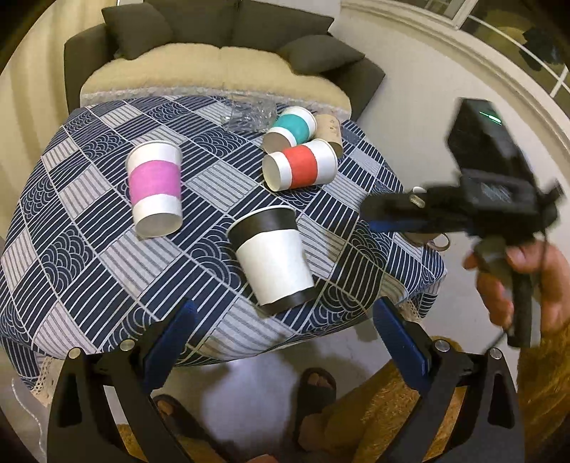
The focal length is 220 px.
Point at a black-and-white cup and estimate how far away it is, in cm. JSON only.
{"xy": [266, 240], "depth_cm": 19.3}
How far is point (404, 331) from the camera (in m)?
0.079
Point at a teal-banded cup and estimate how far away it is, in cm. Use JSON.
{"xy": [295, 126], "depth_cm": 32.6}
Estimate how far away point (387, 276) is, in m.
0.302
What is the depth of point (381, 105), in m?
0.785
